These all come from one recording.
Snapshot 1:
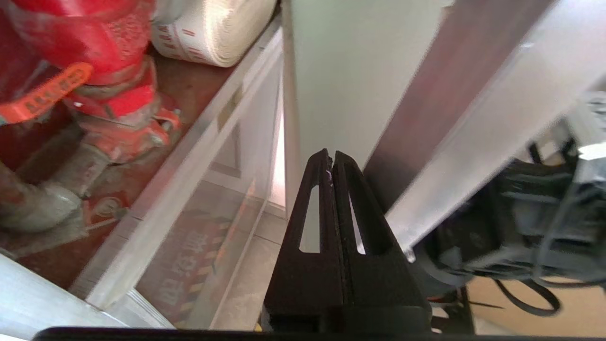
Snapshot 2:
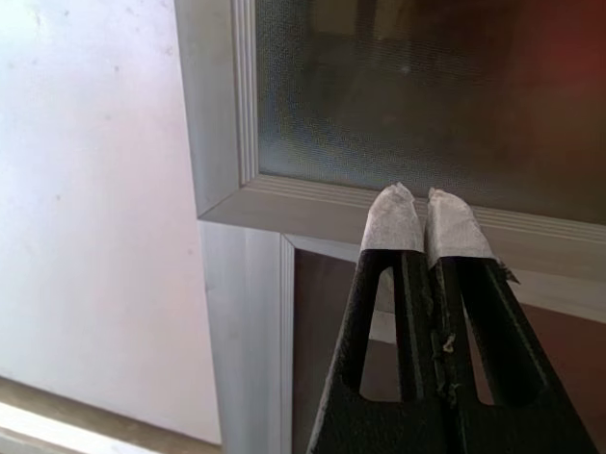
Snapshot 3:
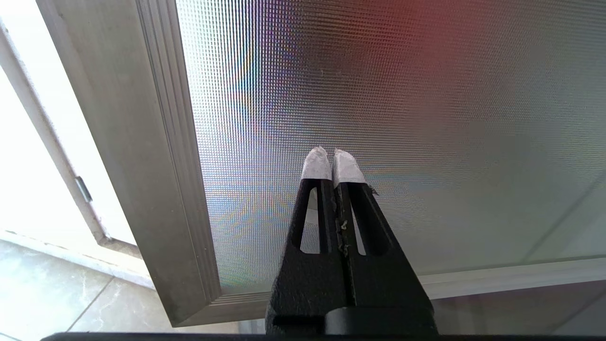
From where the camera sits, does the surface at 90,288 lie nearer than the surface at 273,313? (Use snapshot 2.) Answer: No.
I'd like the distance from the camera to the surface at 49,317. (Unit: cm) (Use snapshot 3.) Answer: 106.7 centimetres.
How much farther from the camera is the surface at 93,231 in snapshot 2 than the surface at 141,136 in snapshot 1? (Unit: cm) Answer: 44.5 centimetres.
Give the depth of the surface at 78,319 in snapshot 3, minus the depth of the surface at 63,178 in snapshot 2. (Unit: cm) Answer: 28.0 centimetres.
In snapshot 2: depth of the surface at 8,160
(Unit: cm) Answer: 80.4 centimetres.
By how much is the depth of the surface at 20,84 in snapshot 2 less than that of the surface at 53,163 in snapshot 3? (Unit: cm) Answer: 15.4 centimetres.
